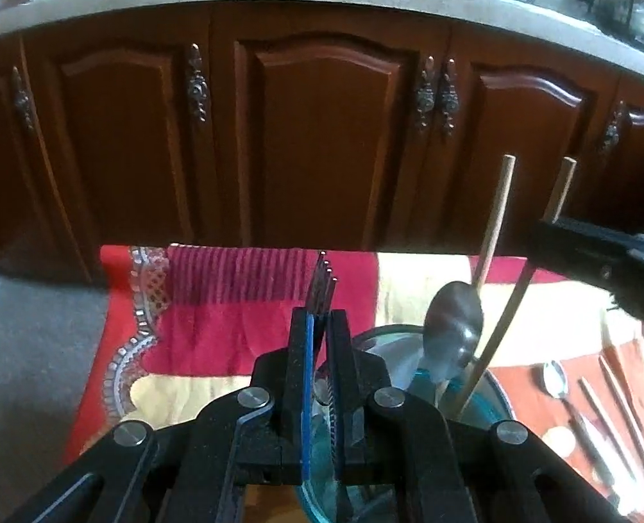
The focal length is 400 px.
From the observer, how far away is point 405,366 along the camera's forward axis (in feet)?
0.670

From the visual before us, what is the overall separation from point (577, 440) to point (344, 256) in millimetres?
295

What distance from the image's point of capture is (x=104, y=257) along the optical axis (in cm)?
35.8

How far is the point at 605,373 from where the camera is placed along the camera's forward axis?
336 millimetres

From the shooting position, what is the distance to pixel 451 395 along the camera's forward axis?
0.197 meters

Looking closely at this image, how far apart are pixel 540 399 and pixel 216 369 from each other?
30.4cm

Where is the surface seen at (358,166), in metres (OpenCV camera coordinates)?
(0.069, -0.181, 0.736)

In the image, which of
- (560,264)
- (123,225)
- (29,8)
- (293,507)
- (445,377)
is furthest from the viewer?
(123,225)

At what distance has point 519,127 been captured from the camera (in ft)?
2.187

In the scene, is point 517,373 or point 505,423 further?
point 517,373

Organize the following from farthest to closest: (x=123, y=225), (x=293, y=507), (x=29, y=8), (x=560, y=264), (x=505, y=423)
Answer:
(x=123, y=225), (x=29, y=8), (x=293, y=507), (x=560, y=264), (x=505, y=423)

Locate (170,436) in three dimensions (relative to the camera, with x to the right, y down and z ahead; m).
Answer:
(-0.031, 0.036, 0.071)

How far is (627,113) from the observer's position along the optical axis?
0.622 m

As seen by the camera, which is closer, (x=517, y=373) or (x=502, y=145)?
(x=517, y=373)

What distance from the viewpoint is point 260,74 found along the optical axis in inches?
23.88

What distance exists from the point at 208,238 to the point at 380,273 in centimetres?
58.3

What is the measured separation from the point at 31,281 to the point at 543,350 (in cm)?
131.1

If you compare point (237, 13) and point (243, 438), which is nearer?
point (243, 438)

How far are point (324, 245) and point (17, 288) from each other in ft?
3.203

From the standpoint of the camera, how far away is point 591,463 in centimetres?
26.7

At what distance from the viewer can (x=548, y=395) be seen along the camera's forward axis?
325 mm

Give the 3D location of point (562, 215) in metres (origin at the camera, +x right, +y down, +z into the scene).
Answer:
(0.567, -0.098, 0.805)

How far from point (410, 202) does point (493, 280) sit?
441 millimetres
